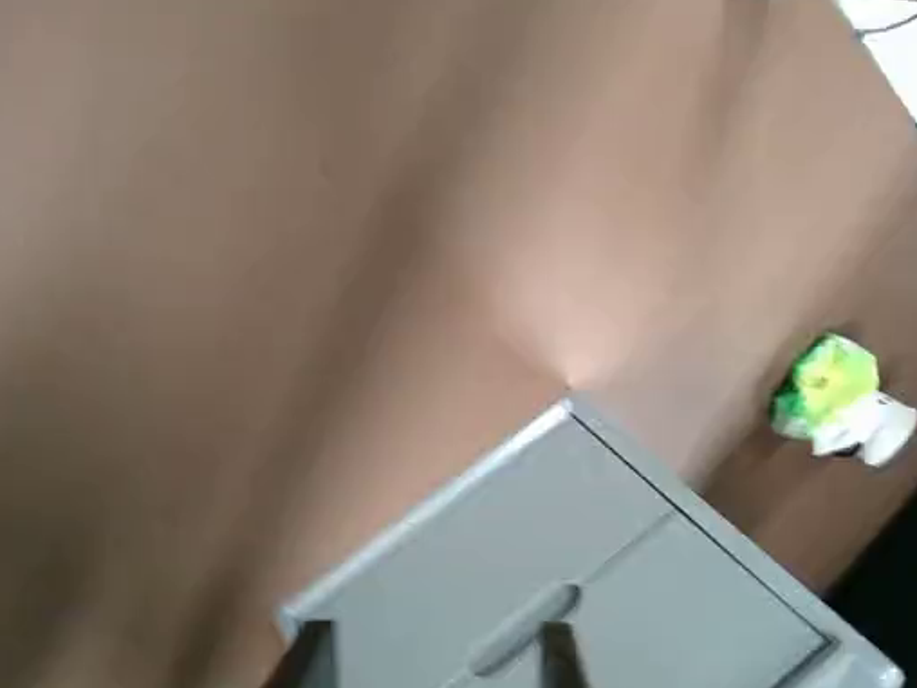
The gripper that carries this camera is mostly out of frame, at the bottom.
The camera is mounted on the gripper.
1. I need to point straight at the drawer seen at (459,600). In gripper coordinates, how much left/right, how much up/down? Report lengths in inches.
left 0.5 inches and down 5.5 inches
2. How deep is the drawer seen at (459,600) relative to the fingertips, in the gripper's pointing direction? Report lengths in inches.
15.5 inches
